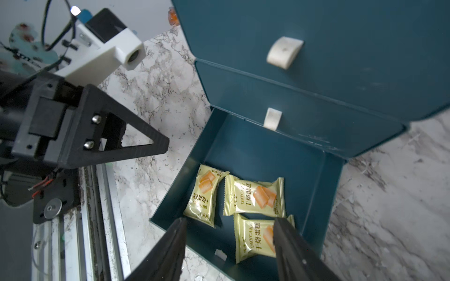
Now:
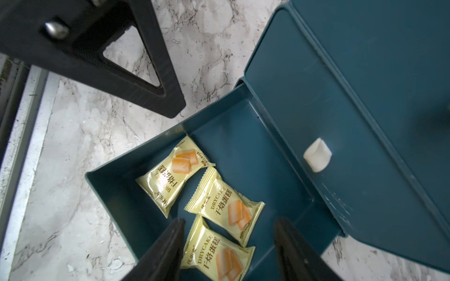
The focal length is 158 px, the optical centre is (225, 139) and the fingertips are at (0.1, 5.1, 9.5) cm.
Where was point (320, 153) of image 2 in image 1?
[270, 117]
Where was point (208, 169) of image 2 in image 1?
[227, 178]
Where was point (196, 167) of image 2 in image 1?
[215, 180]
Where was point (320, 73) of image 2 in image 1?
[235, 76]
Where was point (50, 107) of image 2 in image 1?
[117, 199]
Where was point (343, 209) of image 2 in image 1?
[324, 141]
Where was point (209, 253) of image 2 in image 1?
[257, 236]
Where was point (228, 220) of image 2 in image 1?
[259, 205]
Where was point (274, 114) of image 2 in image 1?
[242, 112]
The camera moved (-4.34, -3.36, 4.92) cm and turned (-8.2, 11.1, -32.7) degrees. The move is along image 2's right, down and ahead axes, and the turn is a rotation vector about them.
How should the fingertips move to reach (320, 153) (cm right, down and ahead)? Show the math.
Match in image 1: (270, 117)
Lens distortion: small
With the camera's turn undone = (270, 117) rotated by (8.2, -11.1, 32.7) degrees = (251, 115)
Disparity in x = 251 - 320 = -69 px
Pixels from centre = 251 - 225 = 26 px
Depth = (focal length * move right - pixels from centre * move ahead) / disparity = (158 * (-4.34) - 26 * 4.92) / (-69) = (-685.72 - 127.92) / (-69) = -813.64 / (-69) = 11.8 cm
Right of the camera = (x - centre x) * depth / focal length = (320 - 225) * 11.8 / 158 = 7.1 cm
Down from the camera = (y - centre y) * depth / focal length = (153 - 139) * 11.8 / 158 = 1.0 cm
From the fingertips = (right, down, depth) - fingertips = (7.1, 1.0, 11.8) - (0.1, 5.1, 9.5) = (7.0, -4.1, 2.3) cm
Between the fingers? no
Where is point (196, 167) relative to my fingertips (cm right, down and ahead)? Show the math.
Match in image 1: (215, 180)
Lens distortion: small
With the camera's turn undone = (215, 180) rotated by (8.2, -11.1, 32.7) degrees = (171, 138)
Disparity in y = 138 - 167 = -29 px
Pixels from centre = 138 - 139 = -1 px
Depth = (focal length * move down - pixels from centre * move ahead) / disparity = (158 * (-3.36) - (-1) * 4.92) / (-29) = (-530.88 - (-4.92)) / (-29) = -525.96 / (-29) = 18.1 cm
Right of the camera ~ -3.3 cm
Down from the camera ~ 2.9 cm
From the fingertips = (right, down, depth) - fingertips = (-3.3, 2.9, 18.1) - (0.1, 5.1, 9.5) = (-3.4, -2.2, 8.6) cm
Between the fingers? no
